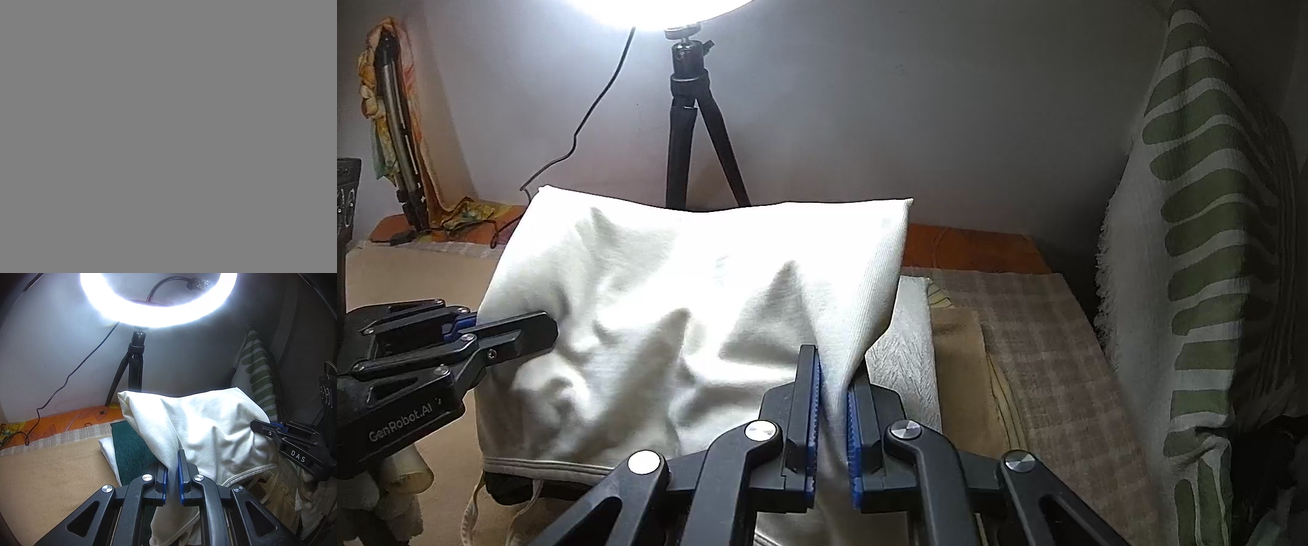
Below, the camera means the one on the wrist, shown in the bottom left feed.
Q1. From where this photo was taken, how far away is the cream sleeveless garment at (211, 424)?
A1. 6.9 in

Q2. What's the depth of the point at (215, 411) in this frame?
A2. 7.4 in

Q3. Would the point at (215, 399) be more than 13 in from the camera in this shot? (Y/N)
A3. N

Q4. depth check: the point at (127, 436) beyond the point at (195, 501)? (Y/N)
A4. Y

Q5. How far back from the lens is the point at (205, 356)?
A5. 16.7 in

